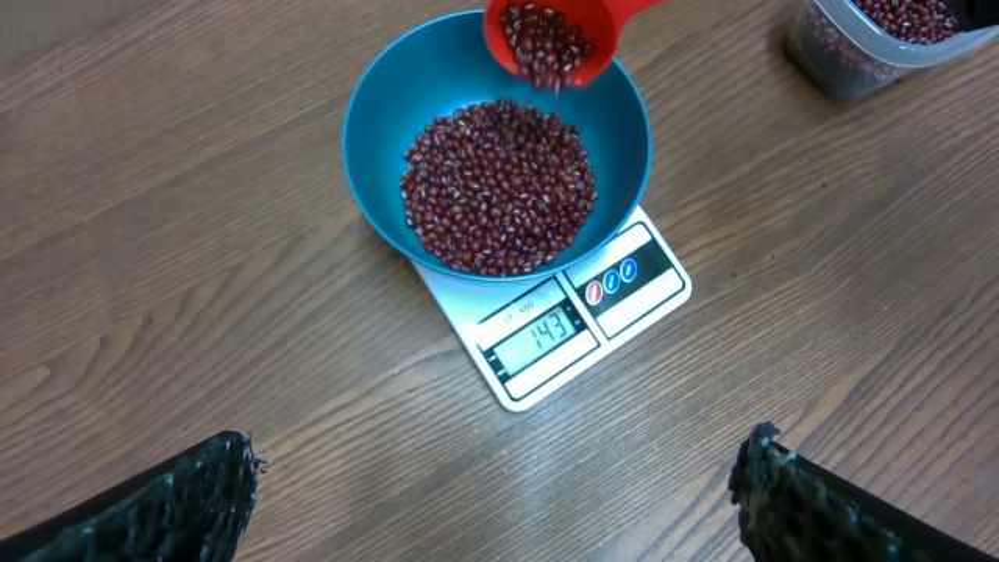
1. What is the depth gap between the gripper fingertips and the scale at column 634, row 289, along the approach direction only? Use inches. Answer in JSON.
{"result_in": 9.2}
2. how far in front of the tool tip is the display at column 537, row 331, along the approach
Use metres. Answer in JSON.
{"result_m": 0.212}
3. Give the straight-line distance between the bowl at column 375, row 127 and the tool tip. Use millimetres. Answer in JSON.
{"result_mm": 254}
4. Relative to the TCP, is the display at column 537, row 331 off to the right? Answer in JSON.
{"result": true}
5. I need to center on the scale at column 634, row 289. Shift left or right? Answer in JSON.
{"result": "right"}
